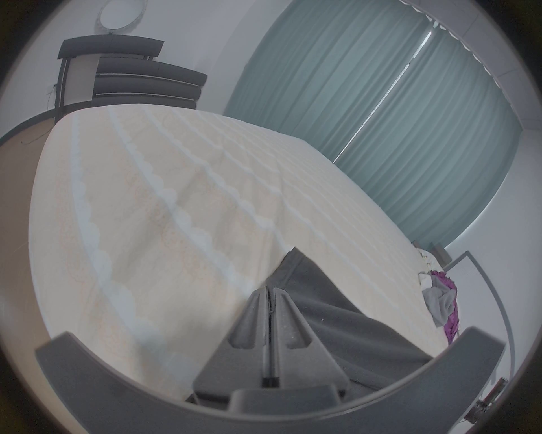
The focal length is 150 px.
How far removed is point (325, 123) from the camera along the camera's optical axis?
1302 mm

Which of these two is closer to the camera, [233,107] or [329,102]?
[329,102]

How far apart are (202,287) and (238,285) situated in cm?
2.9

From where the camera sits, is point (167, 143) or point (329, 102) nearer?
point (167, 143)

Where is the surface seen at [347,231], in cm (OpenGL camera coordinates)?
(17.0, -3.1, -29.9)

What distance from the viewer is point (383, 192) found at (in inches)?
50.02

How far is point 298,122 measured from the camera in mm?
1422

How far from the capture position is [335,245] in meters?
0.23

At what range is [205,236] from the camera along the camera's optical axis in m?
0.12

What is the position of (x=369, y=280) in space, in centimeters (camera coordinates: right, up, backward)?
(17.3, -11.1, -21.6)

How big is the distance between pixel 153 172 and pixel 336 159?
5.250ft

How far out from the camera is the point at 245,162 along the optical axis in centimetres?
26.4

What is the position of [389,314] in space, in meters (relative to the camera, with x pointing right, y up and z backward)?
(0.205, -0.168, -0.179)

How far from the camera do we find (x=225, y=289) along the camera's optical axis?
10.4cm

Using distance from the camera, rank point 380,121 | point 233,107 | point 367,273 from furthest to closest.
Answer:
point 233,107, point 380,121, point 367,273

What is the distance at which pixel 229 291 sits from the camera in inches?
4.10

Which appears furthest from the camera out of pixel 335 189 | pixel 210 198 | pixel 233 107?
pixel 233 107

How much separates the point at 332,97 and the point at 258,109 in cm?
88.3

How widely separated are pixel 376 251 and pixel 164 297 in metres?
0.42

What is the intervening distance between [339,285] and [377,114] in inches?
64.99

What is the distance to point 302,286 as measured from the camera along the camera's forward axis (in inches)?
5.31

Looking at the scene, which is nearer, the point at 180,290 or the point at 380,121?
the point at 180,290

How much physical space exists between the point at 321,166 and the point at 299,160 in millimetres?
256
